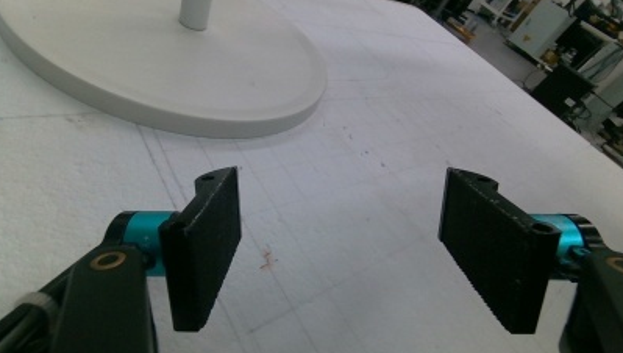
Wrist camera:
1. The spot at (172,135): how much farther than the spot at (88,224)?
[1] 2 inches
[2] 1 inch
1
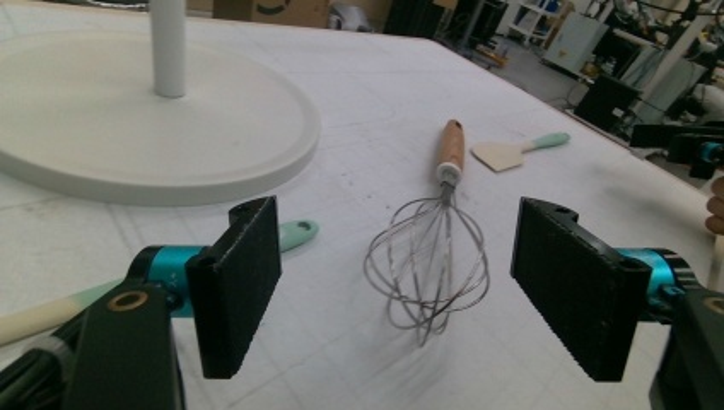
2. The spot at (659,132): how much farther than the spot at (682,294)?
[1] 23 inches
[2] 3 inches
[3] 12 inches
[4] 6 inches
3
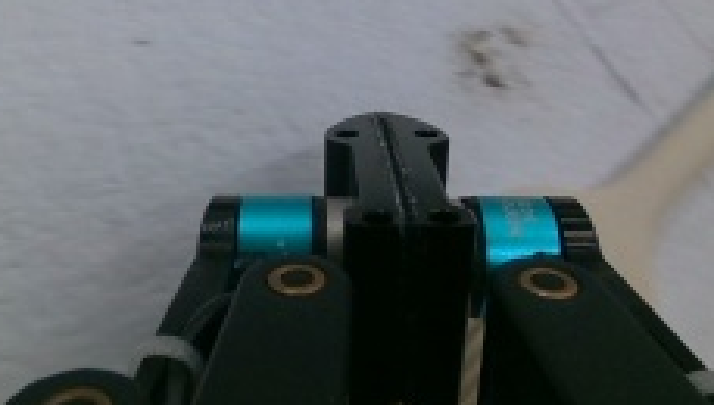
3. The spot at (385,38): how much farther than the spot at (600,384)? Round it.
3 inches
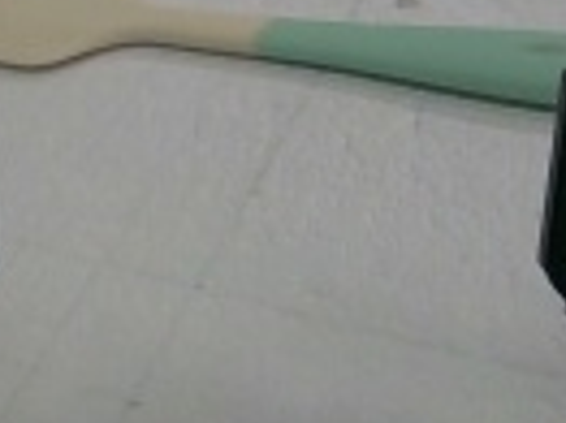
4. The spot at (149,28): how much farther than the spot at (140,420)?
[1] 4 inches
[2] 2 inches
[3] 3 inches
[4] 7 inches
3
